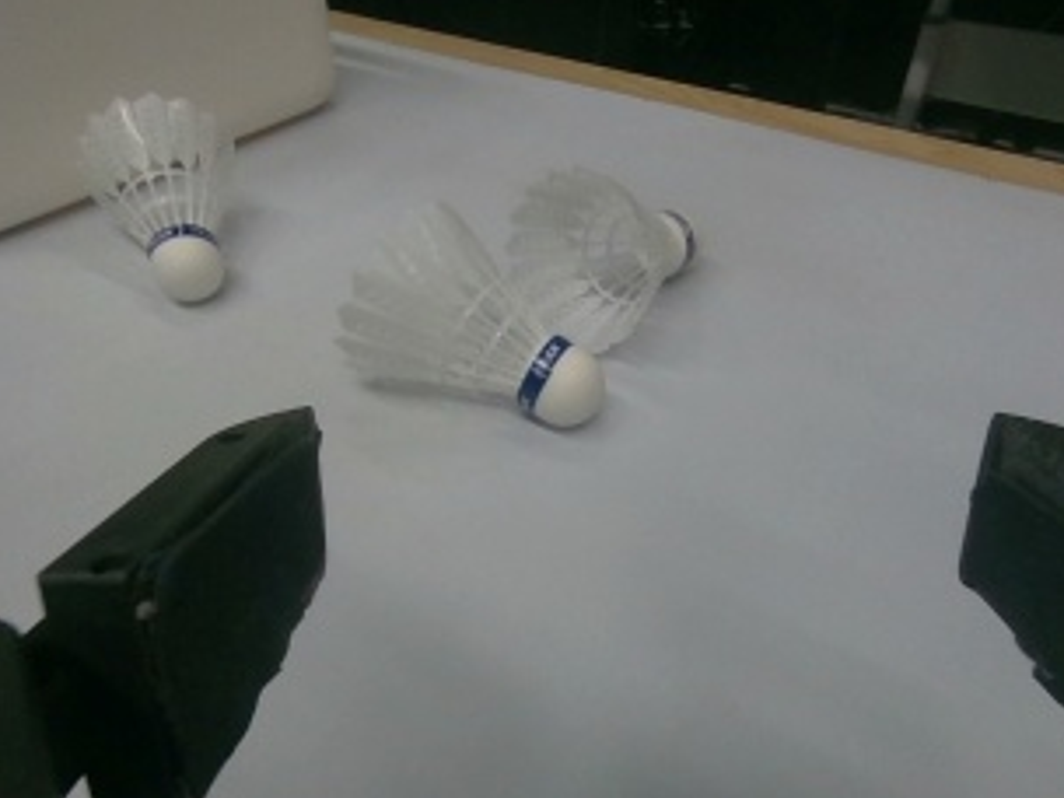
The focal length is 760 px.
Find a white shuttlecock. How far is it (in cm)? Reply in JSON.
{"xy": [155, 155], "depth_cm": 29.5}
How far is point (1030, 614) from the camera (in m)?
0.081
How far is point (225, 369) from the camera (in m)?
0.272
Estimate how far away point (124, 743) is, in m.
0.063
